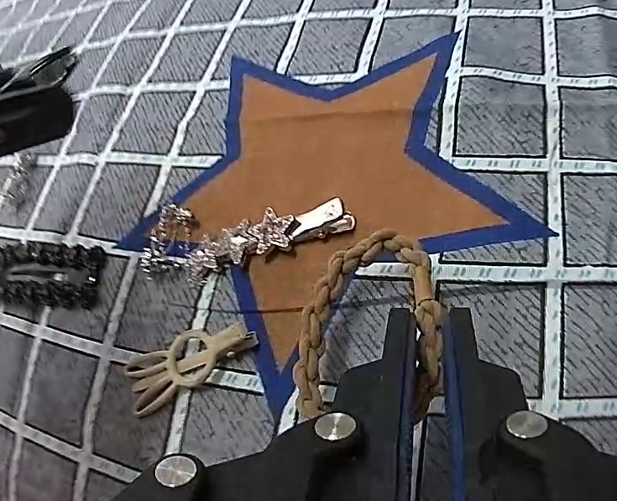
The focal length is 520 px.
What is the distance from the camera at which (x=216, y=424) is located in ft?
0.536

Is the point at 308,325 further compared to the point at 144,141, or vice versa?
the point at 144,141

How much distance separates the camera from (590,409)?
5.01 inches

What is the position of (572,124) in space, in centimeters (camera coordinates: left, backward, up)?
(-9.5, -16.6, 4.5)

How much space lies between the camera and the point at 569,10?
0.190 metres

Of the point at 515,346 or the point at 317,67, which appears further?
the point at 317,67

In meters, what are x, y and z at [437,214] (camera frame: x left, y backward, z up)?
(-0.043, -0.169, 0.012)

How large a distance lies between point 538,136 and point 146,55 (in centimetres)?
20.8

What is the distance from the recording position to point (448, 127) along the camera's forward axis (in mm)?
182

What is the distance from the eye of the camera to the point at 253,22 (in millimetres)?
247

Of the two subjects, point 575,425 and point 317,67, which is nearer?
point 575,425

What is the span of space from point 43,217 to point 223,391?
0.447 feet

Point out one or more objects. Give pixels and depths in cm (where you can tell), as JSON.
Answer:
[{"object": "tan braided hair tie", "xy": [348, 263]}, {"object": "beige clip", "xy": [187, 362], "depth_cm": 17.3}, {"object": "silver star clip", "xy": [263, 241], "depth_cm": 17.8}, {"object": "black beaded snap clip", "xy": [44, 279], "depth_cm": 21.2}]

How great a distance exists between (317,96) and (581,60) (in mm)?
111

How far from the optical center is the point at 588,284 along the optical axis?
0.463 ft

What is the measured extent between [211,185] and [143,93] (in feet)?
0.266

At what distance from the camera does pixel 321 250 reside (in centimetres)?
17.7

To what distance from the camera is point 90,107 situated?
258 mm
